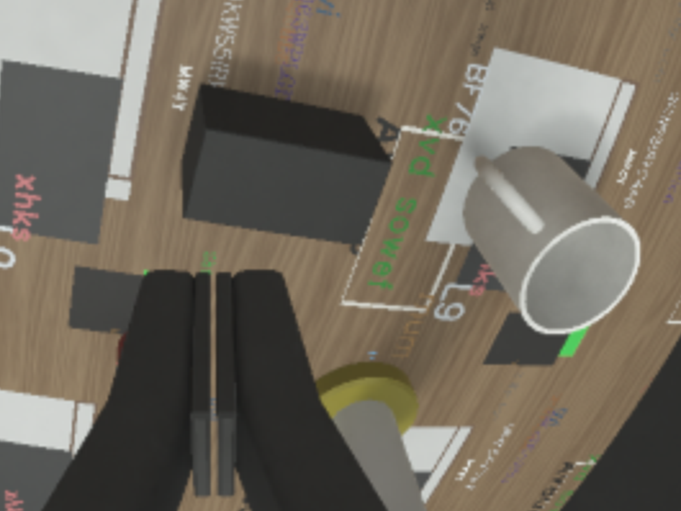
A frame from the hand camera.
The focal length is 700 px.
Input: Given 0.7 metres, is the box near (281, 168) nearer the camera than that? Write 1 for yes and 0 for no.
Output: 1
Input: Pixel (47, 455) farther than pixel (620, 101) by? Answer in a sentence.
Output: The depth gap between pixel (620, 101) and the farther pixel (47, 455) is 0.071 metres.
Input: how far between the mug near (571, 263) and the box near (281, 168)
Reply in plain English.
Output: Straight-line distance, the mug near (571, 263) to the box near (281, 168): 0.220 metres.
